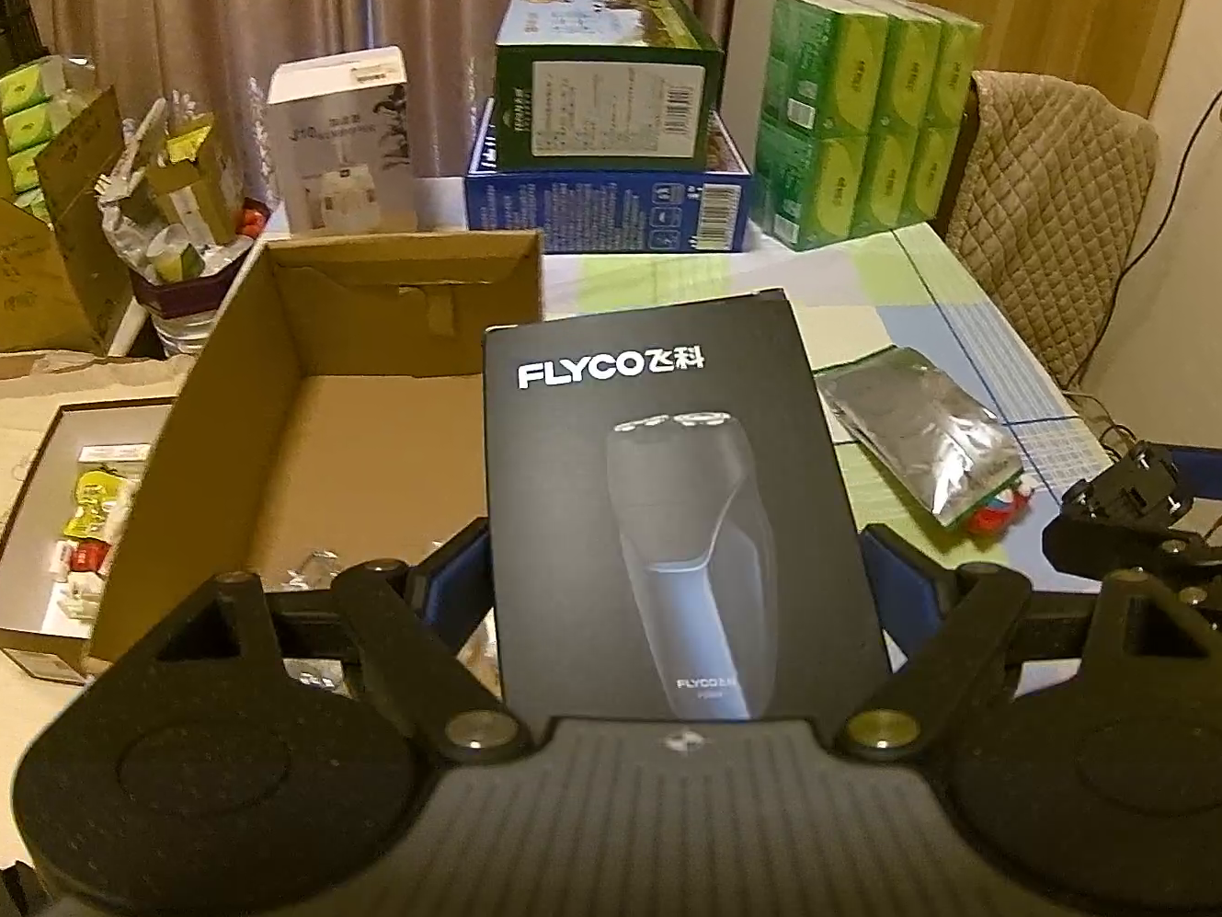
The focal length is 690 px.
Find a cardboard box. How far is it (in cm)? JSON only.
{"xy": [673, 209], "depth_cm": 66.4}
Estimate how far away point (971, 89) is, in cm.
77.9
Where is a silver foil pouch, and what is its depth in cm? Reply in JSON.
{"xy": [943, 445], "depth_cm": 45.3}
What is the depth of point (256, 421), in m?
0.410
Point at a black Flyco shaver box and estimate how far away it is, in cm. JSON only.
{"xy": [679, 570], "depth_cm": 12.5}
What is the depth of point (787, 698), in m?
0.111
